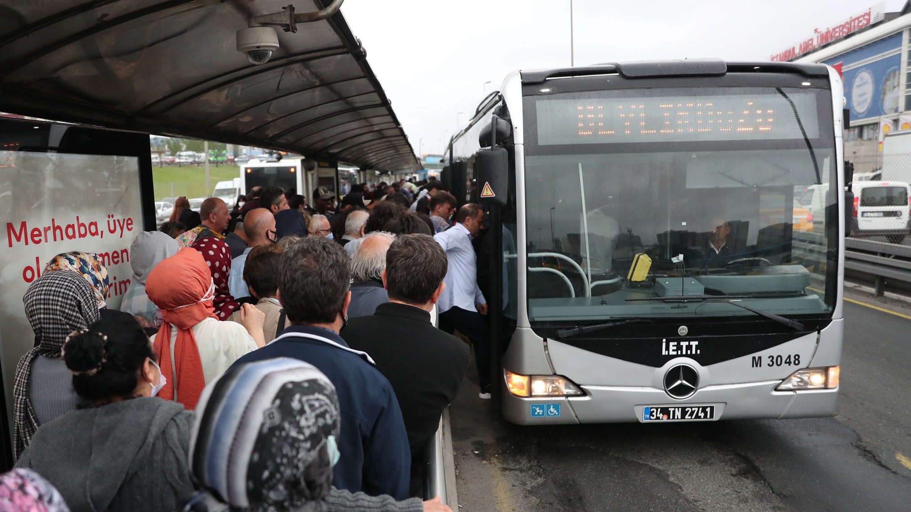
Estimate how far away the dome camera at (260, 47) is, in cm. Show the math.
Edges: (236, 45), (279, 45)
Actual size ≈ 28.2 cm
Size in pixels = 279 − 236 = 43 px
Focal length ≈ 680 px
Depth = focal length × actual size ÷ size in pixels = 680 × 28.2 ÷ 43 = 446.0 cm
